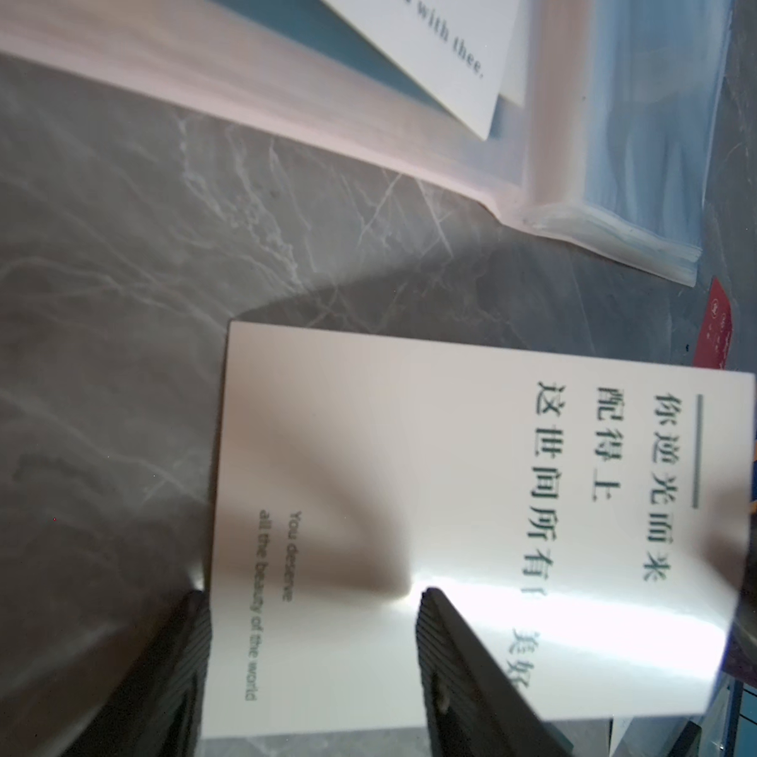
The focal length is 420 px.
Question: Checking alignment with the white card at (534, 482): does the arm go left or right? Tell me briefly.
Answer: From what I can see, right.

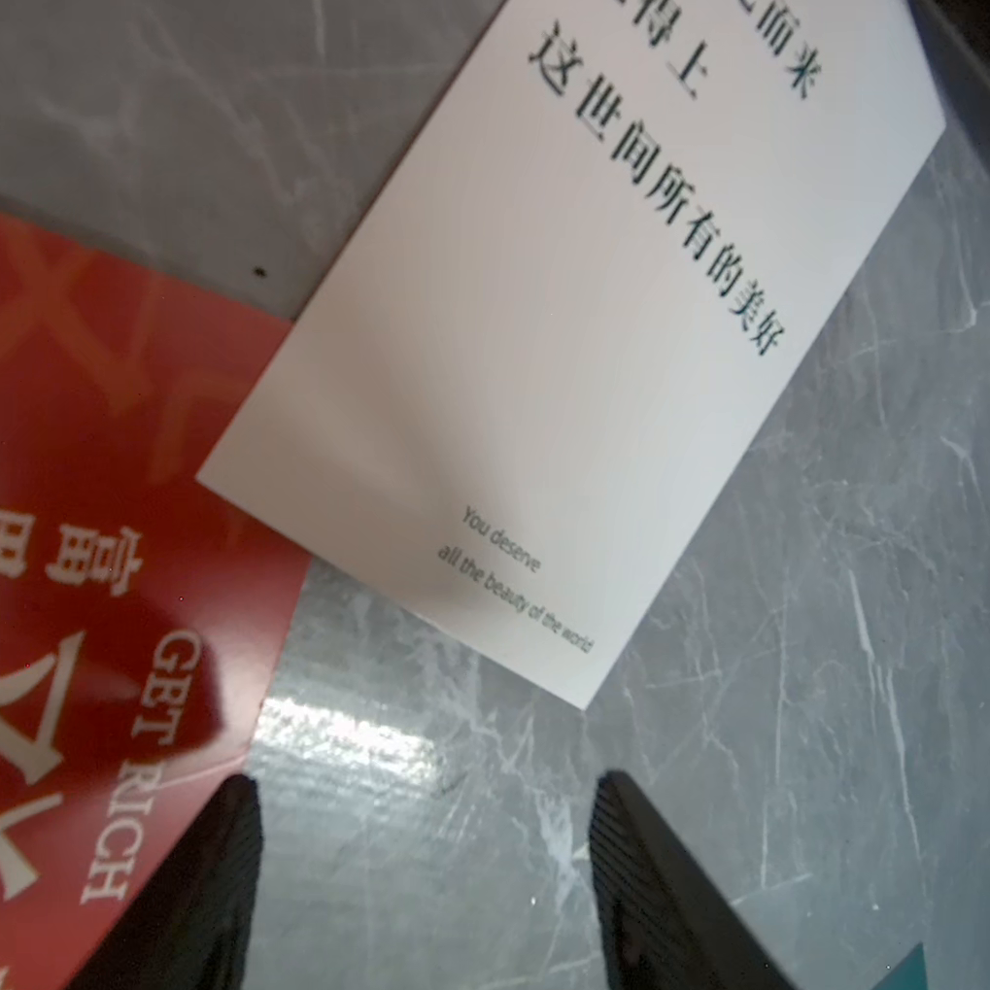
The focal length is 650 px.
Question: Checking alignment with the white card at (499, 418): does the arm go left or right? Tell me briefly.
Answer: From what I can see, right.

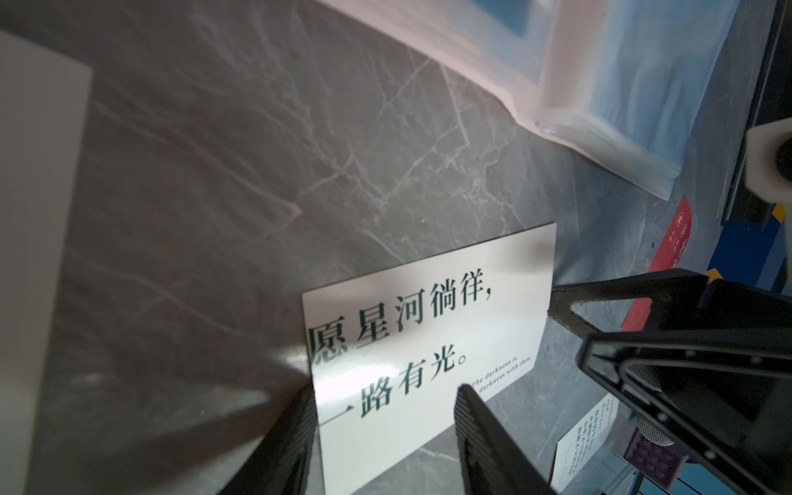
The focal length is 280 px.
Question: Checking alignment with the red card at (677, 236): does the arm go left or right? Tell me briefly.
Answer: From what I can see, right.

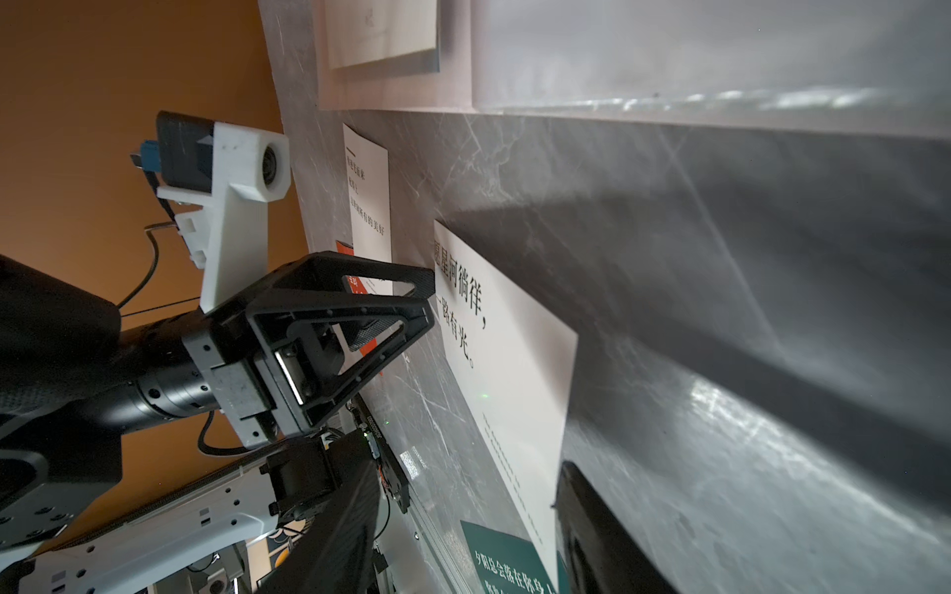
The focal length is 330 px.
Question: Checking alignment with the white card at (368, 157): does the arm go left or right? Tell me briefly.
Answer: From what I can see, left.

